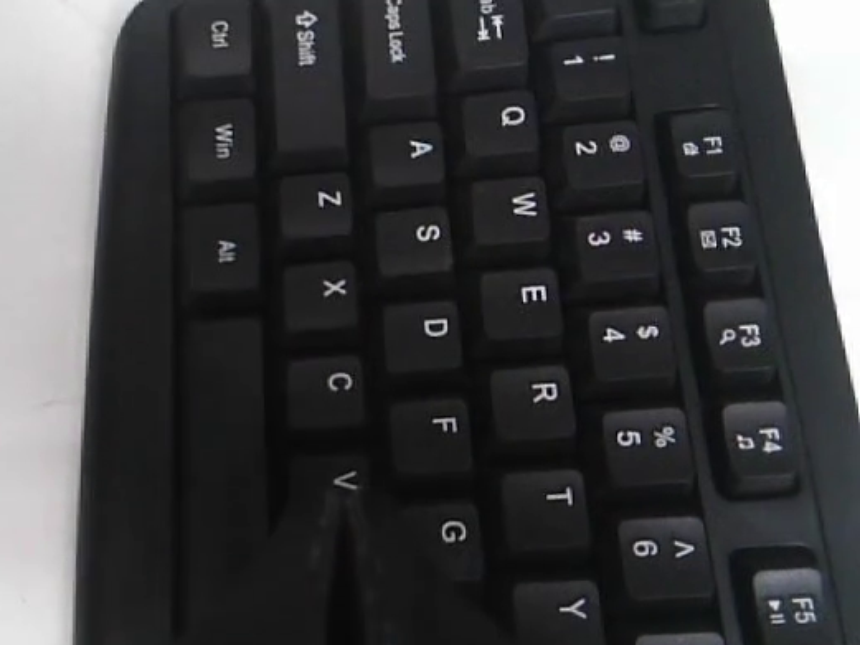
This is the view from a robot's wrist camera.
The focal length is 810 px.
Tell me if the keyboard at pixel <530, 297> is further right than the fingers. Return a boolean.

True

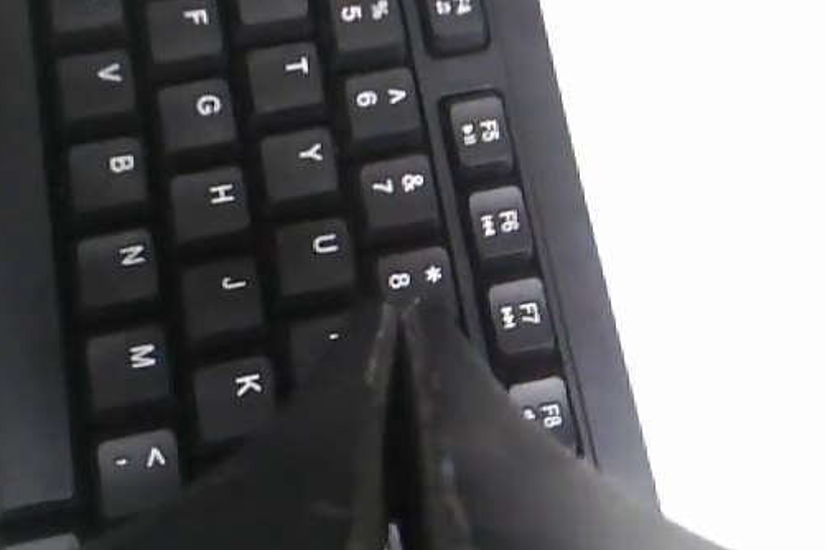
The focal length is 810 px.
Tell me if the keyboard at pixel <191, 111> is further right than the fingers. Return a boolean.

False

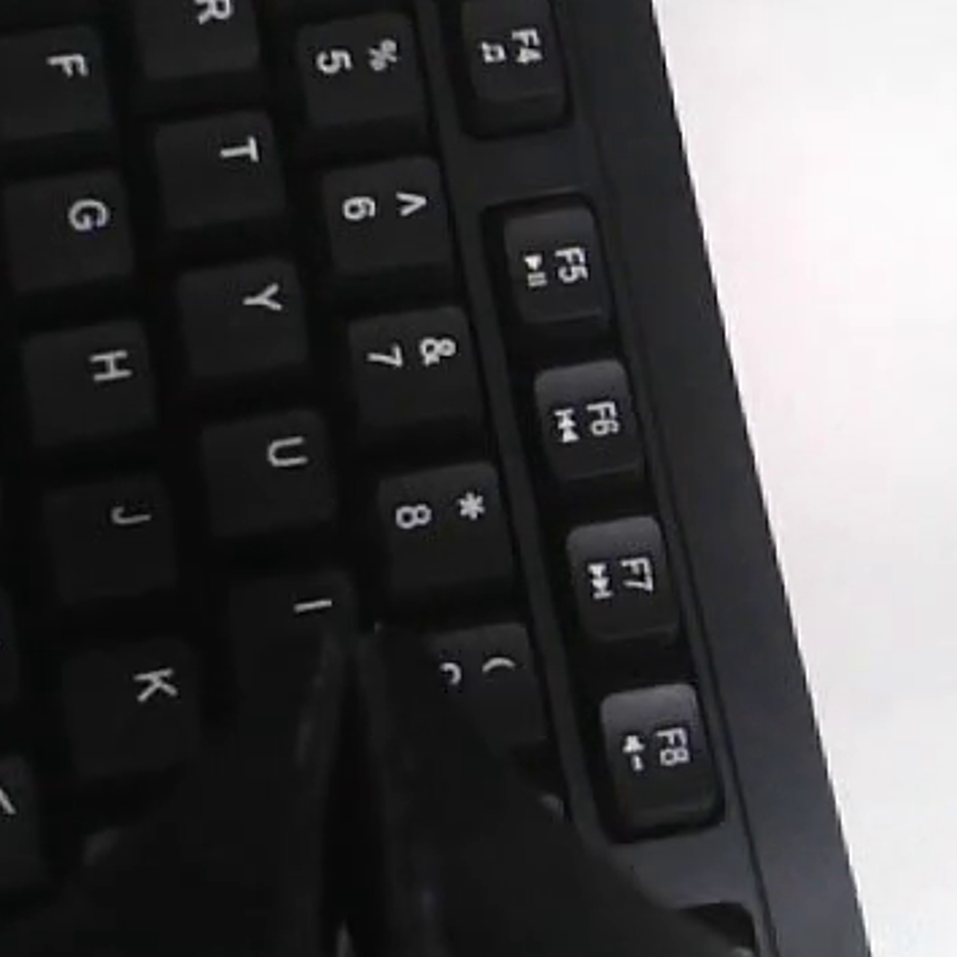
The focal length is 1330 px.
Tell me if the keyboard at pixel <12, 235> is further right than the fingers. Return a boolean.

False

